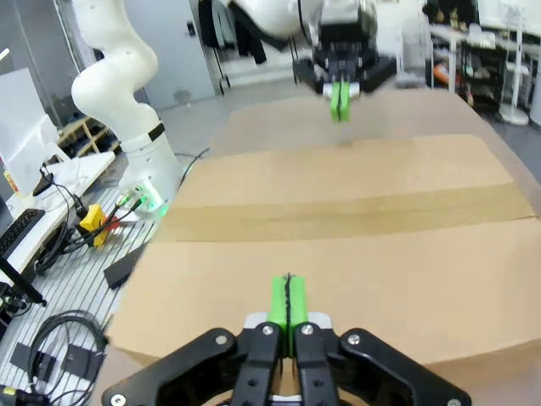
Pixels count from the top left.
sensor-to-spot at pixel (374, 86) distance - 30 cm
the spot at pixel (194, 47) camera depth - 333 cm
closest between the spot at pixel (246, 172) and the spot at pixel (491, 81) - The spot at pixel (246, 172)
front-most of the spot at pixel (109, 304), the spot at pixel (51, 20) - The spot at pixel (109, 304)
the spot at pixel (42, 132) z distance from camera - 83 cm
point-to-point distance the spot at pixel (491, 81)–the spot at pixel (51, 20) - 442 cm
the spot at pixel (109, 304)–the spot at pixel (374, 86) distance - 60 cm
